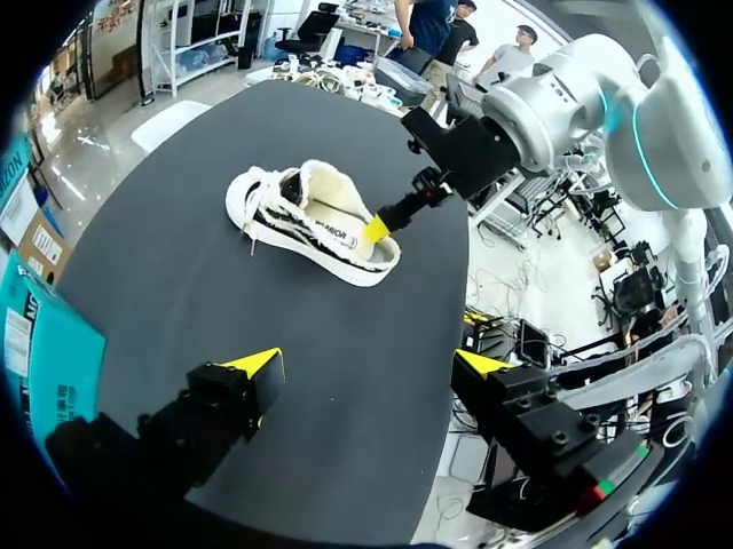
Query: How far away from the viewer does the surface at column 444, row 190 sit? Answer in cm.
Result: 20.7 cm
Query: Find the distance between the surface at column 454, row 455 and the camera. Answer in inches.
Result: 32.4 in
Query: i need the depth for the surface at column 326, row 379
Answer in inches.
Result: 10.4 in
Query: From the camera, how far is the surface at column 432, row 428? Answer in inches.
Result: 10.6 in
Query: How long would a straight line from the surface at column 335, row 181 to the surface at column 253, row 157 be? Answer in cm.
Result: 23.8 cm
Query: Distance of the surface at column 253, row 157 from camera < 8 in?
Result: no
